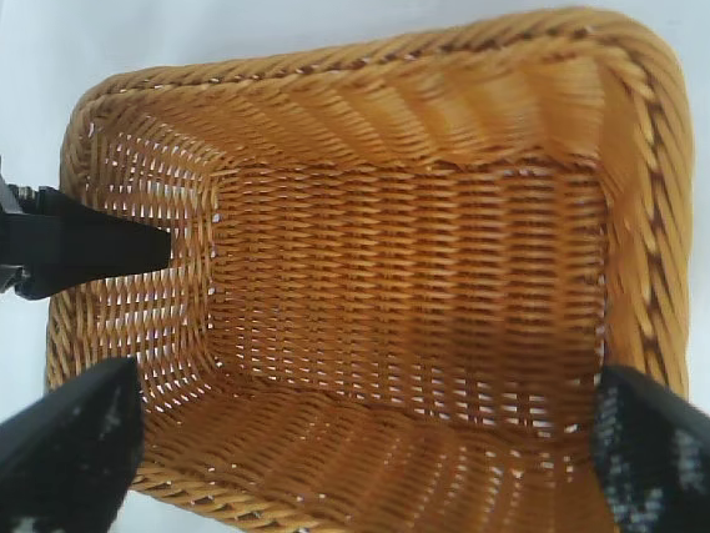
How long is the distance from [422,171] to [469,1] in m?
0.089

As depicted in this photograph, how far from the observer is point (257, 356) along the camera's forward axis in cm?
36.1

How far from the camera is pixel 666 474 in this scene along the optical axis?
0.319ft

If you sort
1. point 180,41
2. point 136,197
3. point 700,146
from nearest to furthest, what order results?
point 700,146
point 136,197
point 180,41

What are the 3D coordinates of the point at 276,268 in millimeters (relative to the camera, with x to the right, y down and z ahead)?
(-44, 1, 357)

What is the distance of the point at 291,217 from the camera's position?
351 millimetres

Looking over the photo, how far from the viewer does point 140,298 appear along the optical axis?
0.327 metres

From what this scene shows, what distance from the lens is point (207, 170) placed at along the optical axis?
0.360m

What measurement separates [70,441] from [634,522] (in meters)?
0.090

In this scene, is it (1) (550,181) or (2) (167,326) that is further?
(2) (167,326)

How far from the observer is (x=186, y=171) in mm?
347

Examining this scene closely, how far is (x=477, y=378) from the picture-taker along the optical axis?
0.290 metres

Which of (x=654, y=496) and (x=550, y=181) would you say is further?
(x=550, y=181)

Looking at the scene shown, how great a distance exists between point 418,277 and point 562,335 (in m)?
0.072

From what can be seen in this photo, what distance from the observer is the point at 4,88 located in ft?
1.886

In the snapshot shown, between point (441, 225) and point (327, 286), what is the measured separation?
72 millimetres

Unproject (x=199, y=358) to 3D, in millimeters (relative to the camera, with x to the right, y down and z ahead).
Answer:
(-86, 51, 359)

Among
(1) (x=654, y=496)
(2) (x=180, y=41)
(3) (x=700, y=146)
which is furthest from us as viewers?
(2) (x=180, y=41)

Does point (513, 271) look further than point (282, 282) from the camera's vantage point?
No

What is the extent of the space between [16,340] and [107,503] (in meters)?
0.485

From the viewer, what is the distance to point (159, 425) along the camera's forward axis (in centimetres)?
31.5

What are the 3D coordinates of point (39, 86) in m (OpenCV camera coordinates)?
(-0.264, -0.151, 0.541)

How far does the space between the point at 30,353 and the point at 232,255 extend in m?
0.252
